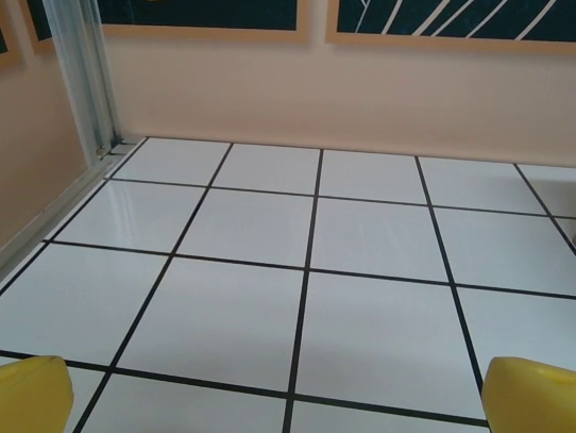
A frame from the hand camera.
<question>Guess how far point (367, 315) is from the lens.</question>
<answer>about 0.26 m</answer>
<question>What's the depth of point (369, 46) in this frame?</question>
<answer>about 0.44 m</answer>
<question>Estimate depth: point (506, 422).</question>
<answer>about 0.09 m</answer>
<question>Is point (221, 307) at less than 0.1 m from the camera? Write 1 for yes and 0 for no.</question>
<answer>0</answer>
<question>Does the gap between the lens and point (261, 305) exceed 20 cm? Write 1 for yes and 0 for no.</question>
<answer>1</answer>
